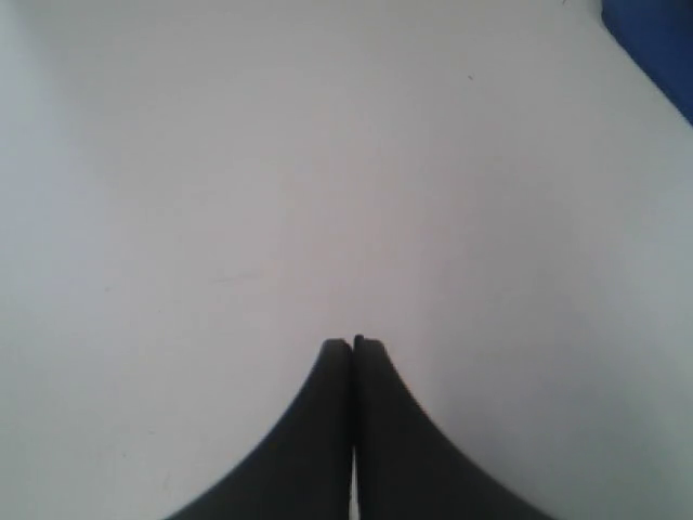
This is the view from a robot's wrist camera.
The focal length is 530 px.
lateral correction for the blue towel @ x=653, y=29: right
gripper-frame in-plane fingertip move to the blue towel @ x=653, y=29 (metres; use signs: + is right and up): (0.226, 0.075)
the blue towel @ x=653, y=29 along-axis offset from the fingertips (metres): 0.324
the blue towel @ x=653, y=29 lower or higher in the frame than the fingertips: higher
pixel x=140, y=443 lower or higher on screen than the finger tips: lower
